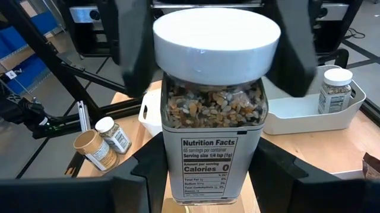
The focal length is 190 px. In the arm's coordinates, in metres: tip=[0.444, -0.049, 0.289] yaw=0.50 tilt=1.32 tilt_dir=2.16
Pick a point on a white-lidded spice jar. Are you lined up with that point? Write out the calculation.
White-lidded spice jar: pixel (214, 112)
Spot straight below the gripper: (209, 140)
Gap right in the picture ≈ 0.010 m
Gap up in the picture ≈ -0.024 m (measured parallel to the ground, though from here the point appears above the landing spot)
Picture right, in the arm's axes = (cos(yaw), sin(yaw)) = (cos(0.50), sin(0.50)) = (0.878, 0.479)
Picture up, in the arm's axes = (-sin(yaw), cos(yaw)) = (-0.479, 0.878)
Move = gap right × picture right + gap up × picture up = 0.010 × (0.878, 0.479) + (-0.024) × (-0.479, 0.878) = (0.020, -0.016) m
Goal = tip + move = (0.444, -0.049) + (0.020, -0.016) = (0.464, -0.065) m
Length of the move = √(0.020² + (-0.016)²) = 0.026 m
Lined up (within 0.02 m)? 0.026 ≥ 0.02, so no
